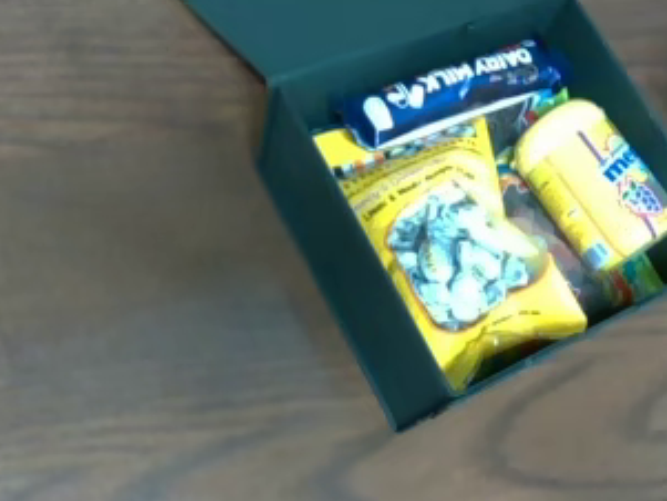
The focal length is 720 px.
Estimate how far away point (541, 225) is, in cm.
41.5
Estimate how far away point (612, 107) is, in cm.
41.1
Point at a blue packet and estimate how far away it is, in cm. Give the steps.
Position in the image: (393, 114)
Endpoints: (444, 66), (462, 121)
Size in pixels = √((462 - 444)² + (121 - 66)²) = 58 px
Physical size ≈ 3.3 cm
Distance = focal length × physical size / size in pixels = 720 × 3.3 / 58 = 41.0 cm
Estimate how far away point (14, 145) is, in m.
0.406
